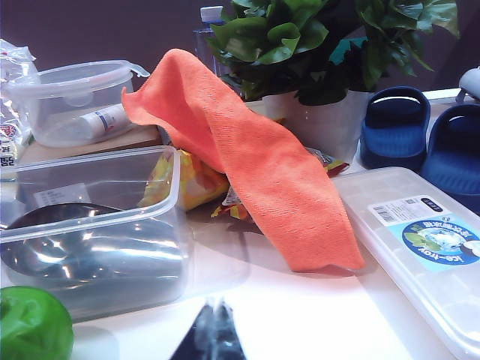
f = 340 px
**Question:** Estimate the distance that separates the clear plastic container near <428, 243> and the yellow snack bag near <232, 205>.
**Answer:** 194mm.

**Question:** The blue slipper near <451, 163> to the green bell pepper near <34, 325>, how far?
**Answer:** 470mm.

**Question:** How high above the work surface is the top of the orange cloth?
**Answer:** 183mm.

